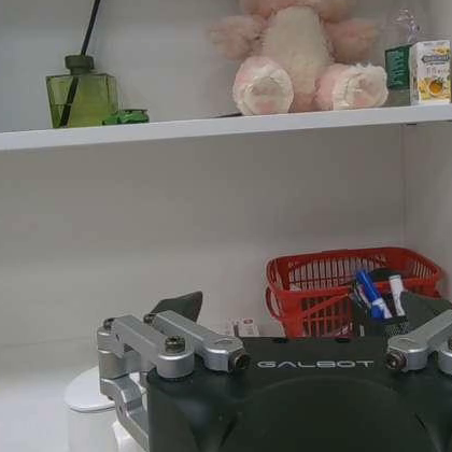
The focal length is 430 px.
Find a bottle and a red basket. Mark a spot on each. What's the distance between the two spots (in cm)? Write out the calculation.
Bottle: pixel (83, 97), depth ≈ 63.6 cm
Red basket: pixel (296, 296), depth ≈ 56.6 cm
Offset across the image ≈ 42.7 cm
Depth offset = 63.6 - 56.6 = 7.0 cm
Total distance = sqrt(offset across the image^2 + depth offset^2) = sqrt(42.7^2 + 7.0^2) = 43.3 cm
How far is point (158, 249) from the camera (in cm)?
71.9
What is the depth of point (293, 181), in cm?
72.5
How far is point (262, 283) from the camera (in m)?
0.741
